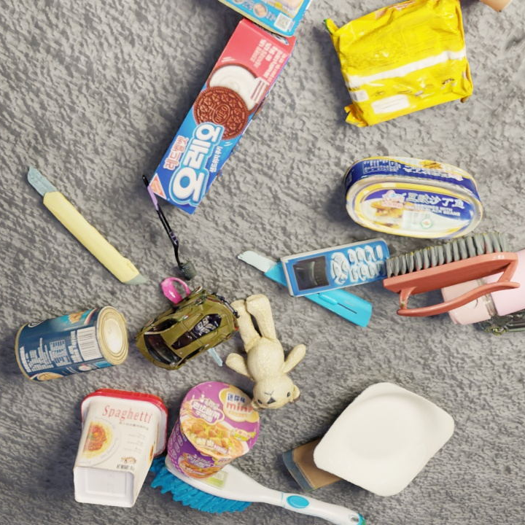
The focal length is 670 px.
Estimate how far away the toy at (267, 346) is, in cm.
83.8
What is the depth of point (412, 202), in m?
0.695
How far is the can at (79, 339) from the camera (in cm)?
82.2
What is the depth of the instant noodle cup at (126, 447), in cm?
89.6
